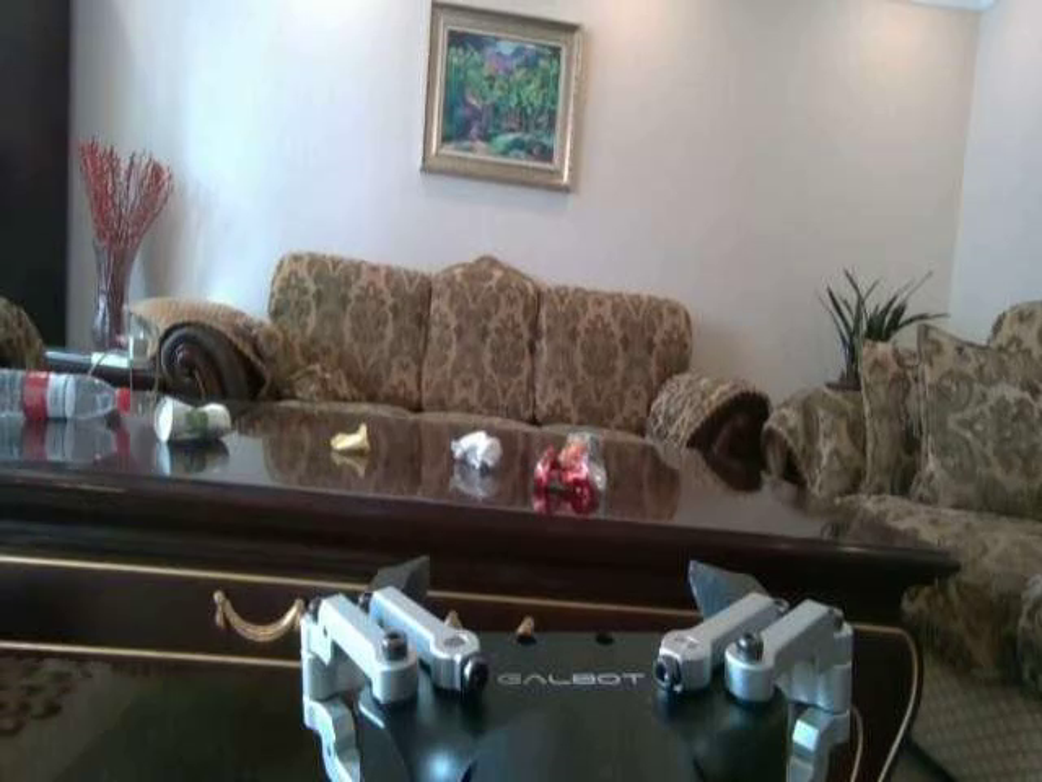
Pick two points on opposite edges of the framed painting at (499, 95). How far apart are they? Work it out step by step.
Physical size ≈ 78.8 cm
Edges: (427, 91), (576, 100)
Size in the image = √((576 − 427)² + (100 − 91)²) = 149 px
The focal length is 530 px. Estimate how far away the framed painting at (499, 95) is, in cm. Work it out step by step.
Depth = focal length × physical size ÷ size in the image = 530 × 78.8 ÷ 149 = 280.3 cm
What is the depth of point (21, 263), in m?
2.460
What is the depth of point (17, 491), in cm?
68.2
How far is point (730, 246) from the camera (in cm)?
288.4
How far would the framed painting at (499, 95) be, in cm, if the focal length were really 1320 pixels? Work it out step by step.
Depth = focal length × physical size ÷ size in the image = 1320 × 78.8 ÷ 149 = 698.1 cm
